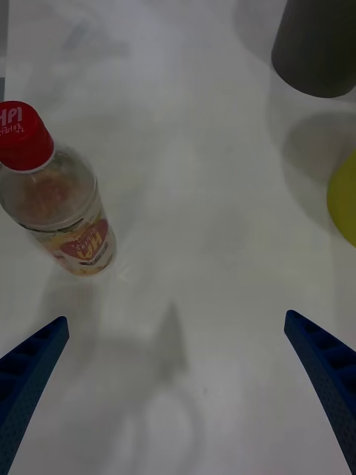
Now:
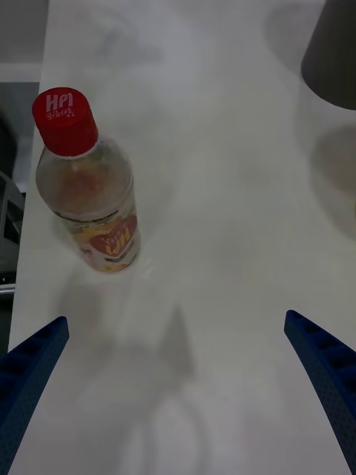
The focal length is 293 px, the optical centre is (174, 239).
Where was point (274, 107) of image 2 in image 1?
[245, 99]
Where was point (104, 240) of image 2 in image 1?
[75, 246]
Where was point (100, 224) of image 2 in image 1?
[67, 232]
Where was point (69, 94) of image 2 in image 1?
[18, 108]
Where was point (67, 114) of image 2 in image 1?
[16, 130]
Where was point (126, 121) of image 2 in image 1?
[97, 120]
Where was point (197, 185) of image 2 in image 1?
[171, 182]
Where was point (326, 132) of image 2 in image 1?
[298, 121]
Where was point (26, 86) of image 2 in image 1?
out of view
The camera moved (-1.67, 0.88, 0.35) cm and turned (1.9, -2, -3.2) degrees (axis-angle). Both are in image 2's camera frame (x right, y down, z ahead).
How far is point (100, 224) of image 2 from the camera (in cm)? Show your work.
Match in image 1: (67, 232)
Lens distortion: small
Without the rotation = (67, 232) rotated by (-1.9, 2, 3.2) degrees = (79, 236)
Parallax in x = 79 - 100 = -21 px
Pixels from centre = 79 - 174 = -95 px
Depth = (focal length · move right - pixels from centre · move ahead) / parallax = (293 · (-1.67) - (-95) · 0.35) / (-21) = (-489.31 - (-33.25)) / (-21) = -456.06 / (-21) = 21.7 cm
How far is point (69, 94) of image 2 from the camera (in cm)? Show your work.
Match in image 1: (18, 108)
Lens distortion: small
Without the rotation = (18, 108) rotated by (-1.9, 2, 3.2) degrees = (40, 114)
Parallax in x = 40 - 69 = -29 px
Pixels from centre = 40 - 174 = -134 px
Depth = (focal length · move right - pixels from centre · move ahead) / parallax = (293 · (-1.67) - (-134) · 0.35) / (-29) = (-489.31 - (-46.9)) / (-29) = -442.41 / (-29) = 15.3 cm
